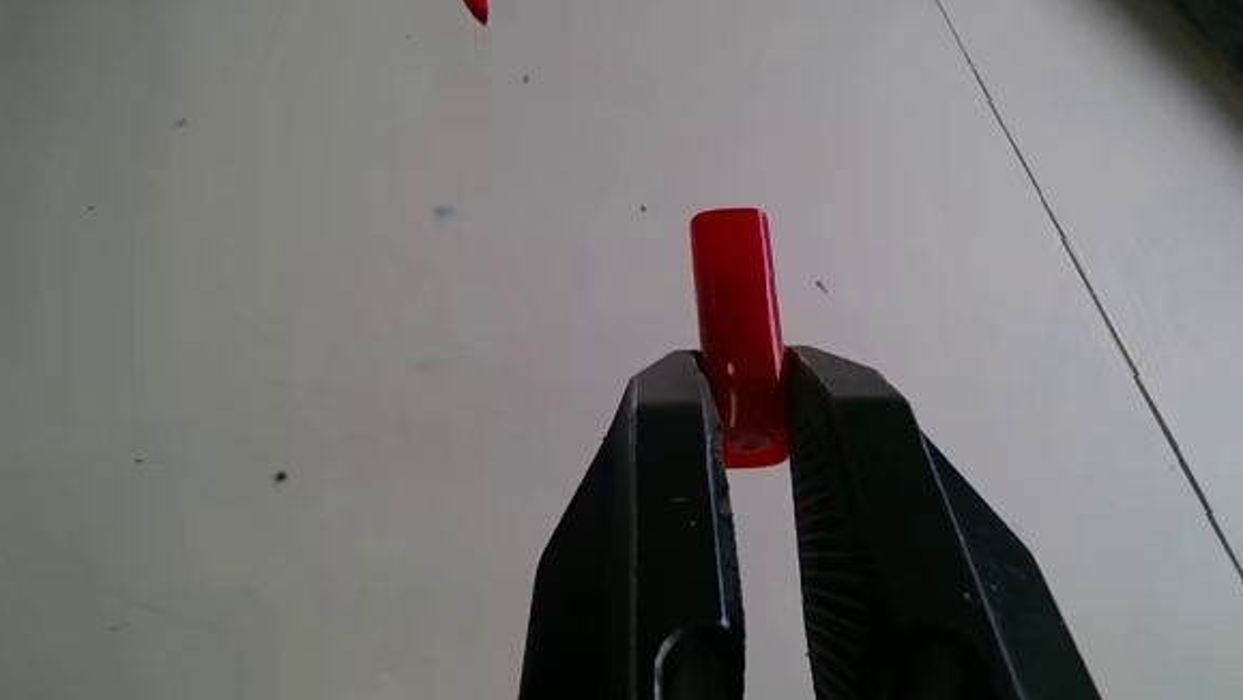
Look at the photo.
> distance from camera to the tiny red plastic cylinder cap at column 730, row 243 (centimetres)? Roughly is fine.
It's about 10 centimetres away.
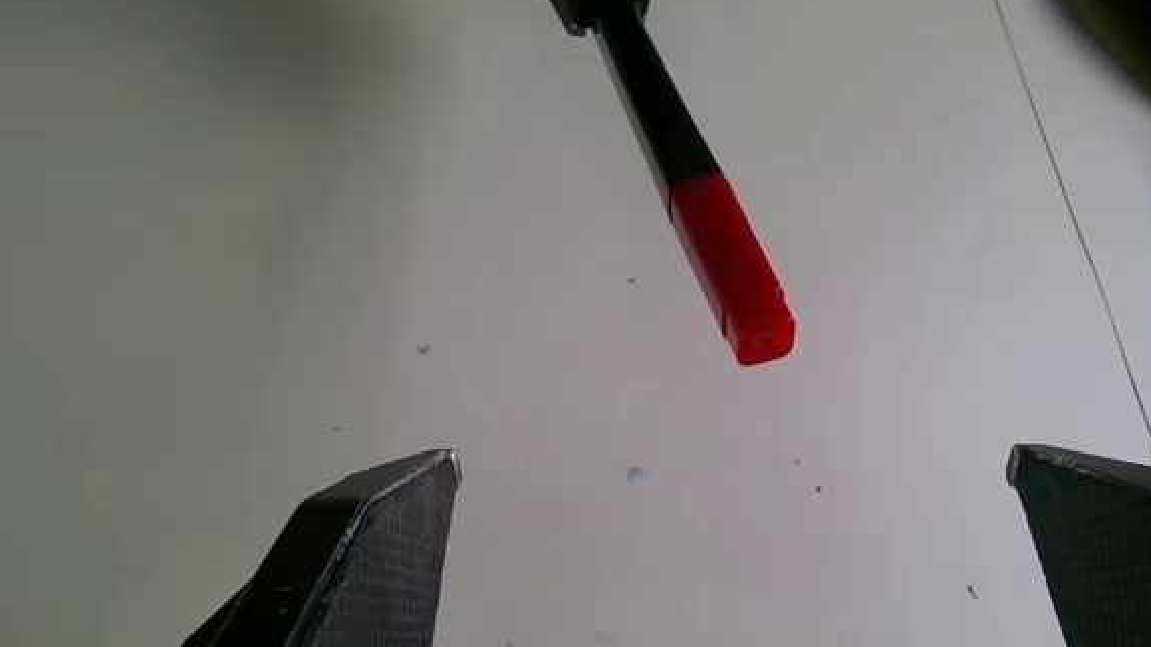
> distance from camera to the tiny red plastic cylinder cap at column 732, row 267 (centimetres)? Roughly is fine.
It's about 12 centimetres away.
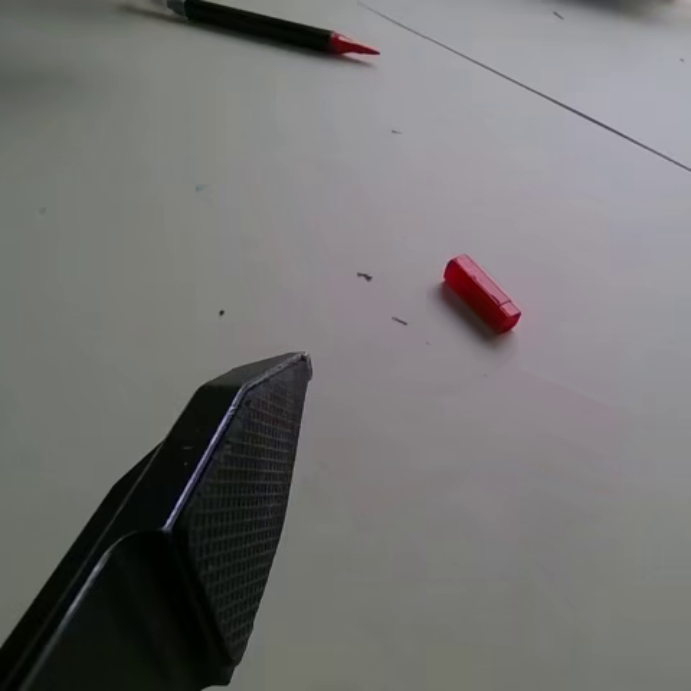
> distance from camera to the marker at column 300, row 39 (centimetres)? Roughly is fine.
It's about 31 centimetres away.
